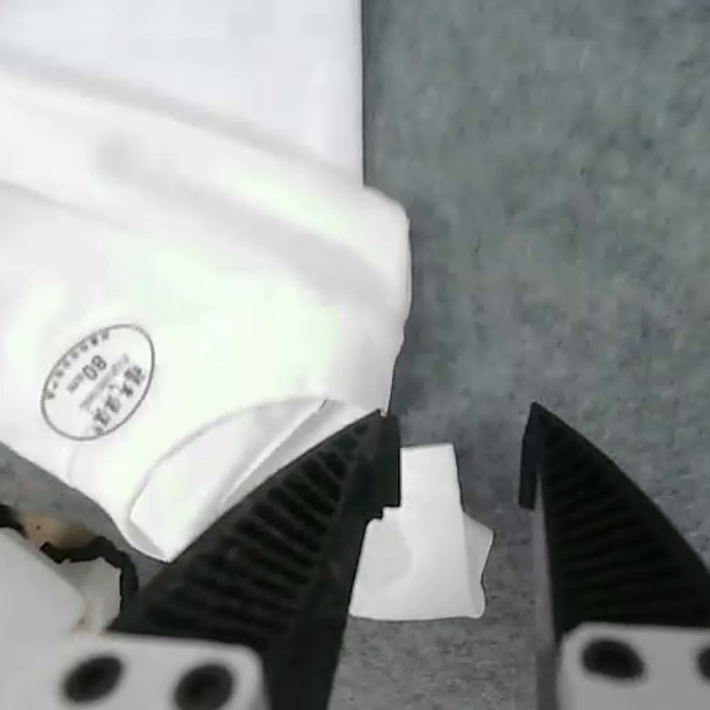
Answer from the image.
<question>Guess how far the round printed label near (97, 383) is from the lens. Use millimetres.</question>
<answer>I'd estimate 194 millimetres.</answer>
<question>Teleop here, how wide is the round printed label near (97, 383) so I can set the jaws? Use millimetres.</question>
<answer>It's about 26 millimetres across.</answer>
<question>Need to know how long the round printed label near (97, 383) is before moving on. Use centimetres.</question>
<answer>around 4.0 centimetres</answer>
